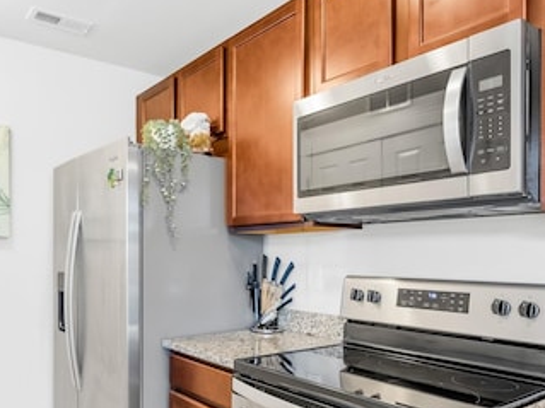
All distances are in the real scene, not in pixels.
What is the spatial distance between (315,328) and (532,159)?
127 cm

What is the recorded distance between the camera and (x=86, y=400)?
2393 millimetres

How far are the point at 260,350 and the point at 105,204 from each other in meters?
0.95

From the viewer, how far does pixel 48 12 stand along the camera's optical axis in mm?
2566

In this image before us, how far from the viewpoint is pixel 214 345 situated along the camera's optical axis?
2.12 meters

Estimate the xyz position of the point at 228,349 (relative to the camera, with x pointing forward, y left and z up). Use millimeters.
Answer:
(2063, 183, -590)

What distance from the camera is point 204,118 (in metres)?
2.50

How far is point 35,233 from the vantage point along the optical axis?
285 cm

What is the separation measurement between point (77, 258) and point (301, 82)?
1.32 meters

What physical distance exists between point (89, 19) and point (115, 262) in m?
1.29

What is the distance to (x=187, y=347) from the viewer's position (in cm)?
210

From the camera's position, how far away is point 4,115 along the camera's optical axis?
111 inches

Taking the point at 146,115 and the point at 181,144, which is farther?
the point at 146,115

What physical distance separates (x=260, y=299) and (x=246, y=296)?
0.26 ft

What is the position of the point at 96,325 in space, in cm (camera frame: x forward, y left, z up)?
(230, 82, -56)

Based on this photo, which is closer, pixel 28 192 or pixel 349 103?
pixel 349 103

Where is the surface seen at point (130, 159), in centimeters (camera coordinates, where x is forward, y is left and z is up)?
(216, 60, 18)

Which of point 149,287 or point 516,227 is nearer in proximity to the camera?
point 516,227

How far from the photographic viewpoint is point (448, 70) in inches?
63.6

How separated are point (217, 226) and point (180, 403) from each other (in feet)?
2.71

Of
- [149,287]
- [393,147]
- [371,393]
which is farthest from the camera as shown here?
[149,287]

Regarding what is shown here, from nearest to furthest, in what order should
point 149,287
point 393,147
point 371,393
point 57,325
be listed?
point 371,393, point 393,147, point 149,287, point 57,325

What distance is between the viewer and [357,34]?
198cm
